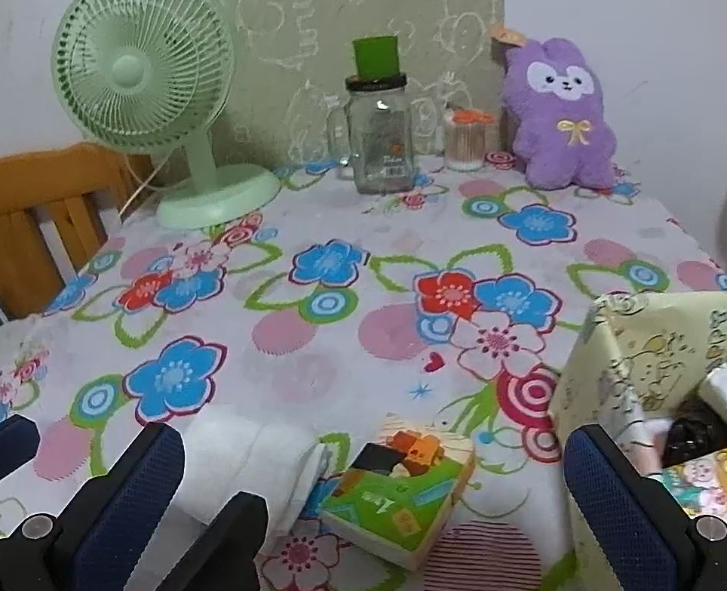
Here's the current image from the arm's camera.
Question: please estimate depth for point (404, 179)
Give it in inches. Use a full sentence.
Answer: Point (404, 179) sits 21.3 in from the camera.

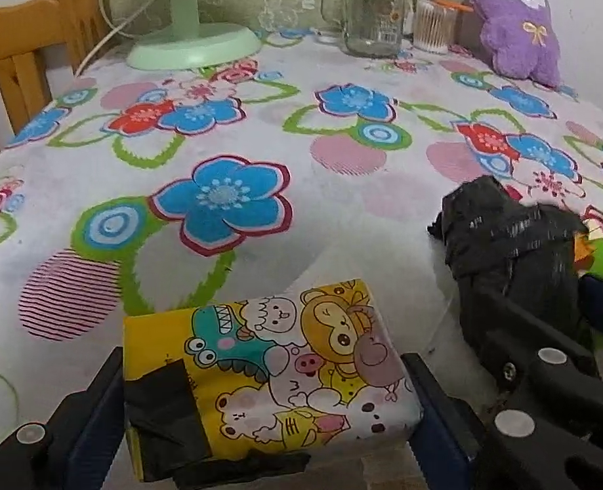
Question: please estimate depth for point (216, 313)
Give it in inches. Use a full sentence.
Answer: Point (216, 313) sits 4.3 in from the camera.

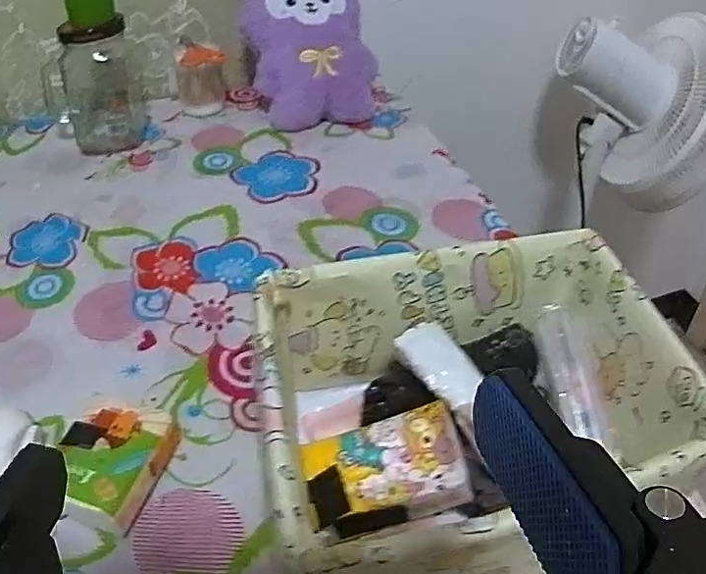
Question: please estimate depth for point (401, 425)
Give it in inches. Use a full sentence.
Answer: Point (401, 425) sits 11.4 in from the camera.

